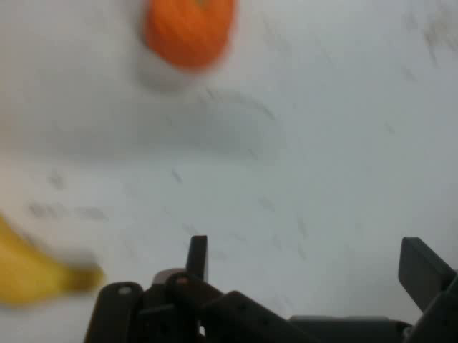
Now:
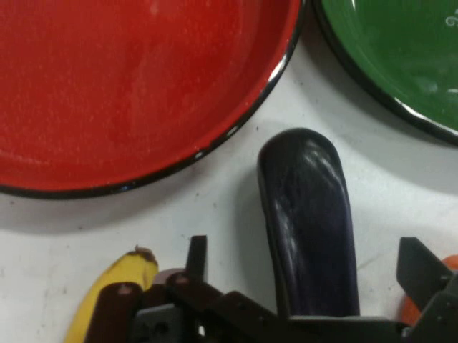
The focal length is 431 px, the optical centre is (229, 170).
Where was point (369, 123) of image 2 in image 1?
out of view
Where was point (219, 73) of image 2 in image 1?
out of view
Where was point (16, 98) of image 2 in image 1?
out of view
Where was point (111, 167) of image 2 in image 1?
out of view
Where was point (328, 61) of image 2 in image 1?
out of view
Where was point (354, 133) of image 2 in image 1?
out of view
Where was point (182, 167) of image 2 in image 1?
out of view
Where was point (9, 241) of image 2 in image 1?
out of view
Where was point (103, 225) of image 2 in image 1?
out of view
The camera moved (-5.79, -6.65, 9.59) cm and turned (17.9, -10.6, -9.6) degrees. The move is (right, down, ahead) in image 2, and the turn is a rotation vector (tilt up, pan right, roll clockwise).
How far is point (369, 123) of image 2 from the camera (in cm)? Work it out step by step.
Match in image 1: out of view, so can't triangulate
Estimated depth ≈ 24.1 cm
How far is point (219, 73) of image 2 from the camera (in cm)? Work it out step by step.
Match in image 1: out of view, so can't triangulate
Estimated depth ≈ 24.6 cm
